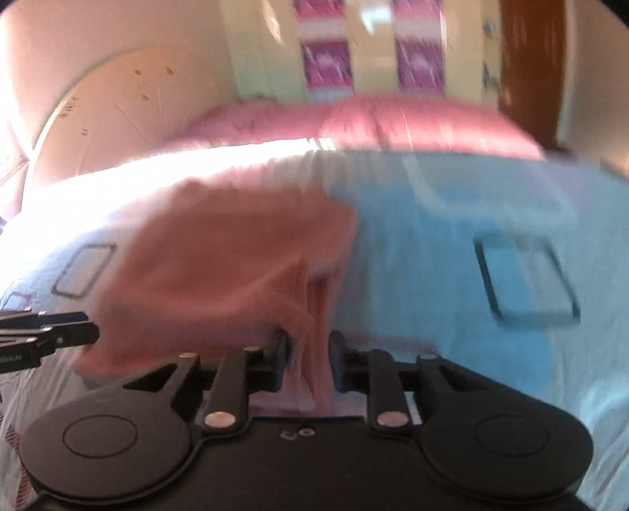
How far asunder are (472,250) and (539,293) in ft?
0.288

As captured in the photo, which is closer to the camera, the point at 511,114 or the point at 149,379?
the point at 149,379

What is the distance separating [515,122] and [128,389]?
327.2 centimetres

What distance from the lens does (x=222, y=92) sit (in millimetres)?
1961

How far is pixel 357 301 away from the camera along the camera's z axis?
10.08 inches

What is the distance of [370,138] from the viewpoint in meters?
1.070

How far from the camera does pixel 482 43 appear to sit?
1.666 meters

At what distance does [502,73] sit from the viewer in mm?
1821

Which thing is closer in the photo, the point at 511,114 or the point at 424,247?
the point at 424,247

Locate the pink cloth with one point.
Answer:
(220, 251)

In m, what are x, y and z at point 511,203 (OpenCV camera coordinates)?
(0.278, -0.090, 0.327)

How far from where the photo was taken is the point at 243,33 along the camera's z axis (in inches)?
68.54

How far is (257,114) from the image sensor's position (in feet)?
5.469

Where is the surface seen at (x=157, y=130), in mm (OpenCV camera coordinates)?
(-794, -737, 1312)

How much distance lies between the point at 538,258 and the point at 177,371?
35.0cm

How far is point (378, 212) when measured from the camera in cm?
33.7

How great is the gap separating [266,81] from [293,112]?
2.433 feet
